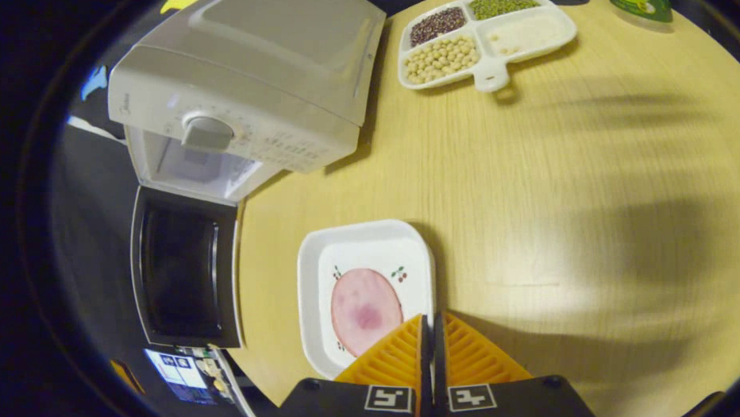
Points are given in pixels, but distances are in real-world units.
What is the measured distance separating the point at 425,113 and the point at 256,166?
0.843 feet

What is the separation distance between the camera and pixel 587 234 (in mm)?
90

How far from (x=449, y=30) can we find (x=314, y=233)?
249mm

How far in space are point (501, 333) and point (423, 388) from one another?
0.068 metres

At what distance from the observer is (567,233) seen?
9.8cm

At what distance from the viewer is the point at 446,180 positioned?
161 millimetres

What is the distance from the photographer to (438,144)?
17.2 cm

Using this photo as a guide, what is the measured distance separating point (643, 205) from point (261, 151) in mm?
273

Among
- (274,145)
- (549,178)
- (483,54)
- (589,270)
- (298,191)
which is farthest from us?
(298,191)

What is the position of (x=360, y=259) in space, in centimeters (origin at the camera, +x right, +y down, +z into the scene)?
(-0.9, 4.5, 19.7)

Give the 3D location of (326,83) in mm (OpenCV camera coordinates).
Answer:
(-42, -119, 191)

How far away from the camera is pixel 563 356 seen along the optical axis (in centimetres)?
8.1

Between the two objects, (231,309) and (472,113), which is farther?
(231,309)

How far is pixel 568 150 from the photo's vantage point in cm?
10.4

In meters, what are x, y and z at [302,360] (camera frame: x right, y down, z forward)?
(-0.097, 0.208, 0.257)

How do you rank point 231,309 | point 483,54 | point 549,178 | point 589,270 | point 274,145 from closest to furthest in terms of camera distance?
point 589,270, point 549,178, point 483,54, point 274,145, point 231,309

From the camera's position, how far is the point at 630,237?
72 mm

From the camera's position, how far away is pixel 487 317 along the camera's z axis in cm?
12.0

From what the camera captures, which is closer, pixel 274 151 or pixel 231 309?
pixel 274 151

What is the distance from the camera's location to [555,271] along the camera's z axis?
3.89 inches

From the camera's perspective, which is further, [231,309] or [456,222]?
[231,309]

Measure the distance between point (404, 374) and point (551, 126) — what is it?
16.4 centimetres

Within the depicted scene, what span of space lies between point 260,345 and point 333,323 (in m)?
0.281
